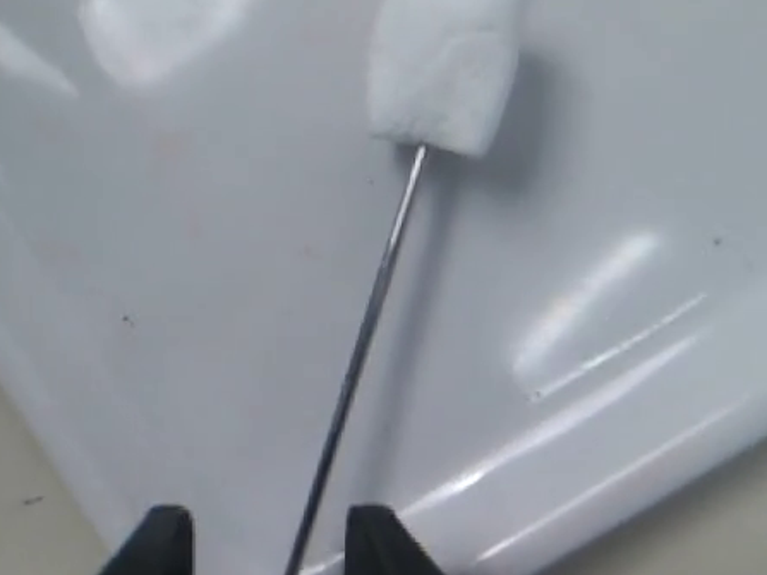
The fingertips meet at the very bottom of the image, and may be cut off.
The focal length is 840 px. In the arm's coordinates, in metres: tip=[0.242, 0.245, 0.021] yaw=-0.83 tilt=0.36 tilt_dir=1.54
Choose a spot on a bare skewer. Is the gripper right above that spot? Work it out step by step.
Bare skewer: pixel (354, 361)
Spot straight below the gripper: (312, 505)
Error right in the picture ≈ 0.006 m
Error up in the picture ≈ 0.026 m
Picture right, in the arm's axes = (cos(yaw), sin(yaw)) = (cos(-0.83), sin(-0.83)) = (0.675, -0.738)
Picture up, in the arm's axes = (-sin(yaw), cos(yaw)) = (0.738, 0.675)
Move = error right × picture right + error up × picture up = 0.006 × (0.675, -0.738) + 0.026 × (0.738, 0.675) = (0.023, 0.013) m
Goal = tip + move = (0.242, 0.245) + (0.023, 0.013) = (0.265, 0.258) m
Distance to move = √(0.023² + 0.013²) = 0.026 m
Lined up (within 0.02 m)? 0.026 ≥ 0.02, so no
